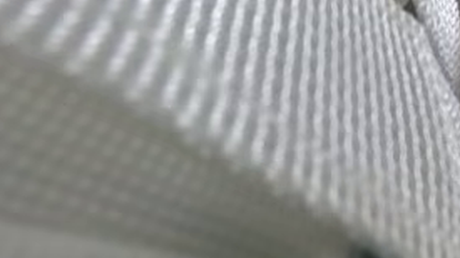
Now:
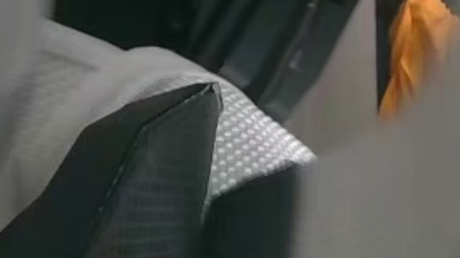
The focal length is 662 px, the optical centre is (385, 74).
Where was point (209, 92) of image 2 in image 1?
on the gripper
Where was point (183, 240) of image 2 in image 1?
on the gripper
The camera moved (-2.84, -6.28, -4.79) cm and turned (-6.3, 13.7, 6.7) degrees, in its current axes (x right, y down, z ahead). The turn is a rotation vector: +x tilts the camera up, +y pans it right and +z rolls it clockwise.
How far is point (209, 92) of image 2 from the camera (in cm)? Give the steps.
Same point in image 1: it moves with the camera, so can't triangulate
Estimated depth ~ 9.3 cm
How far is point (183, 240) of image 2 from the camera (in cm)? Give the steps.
Same point in image 1: it moves with the camera, so can't triangulate
Estimated depth ~ 8.3 cm
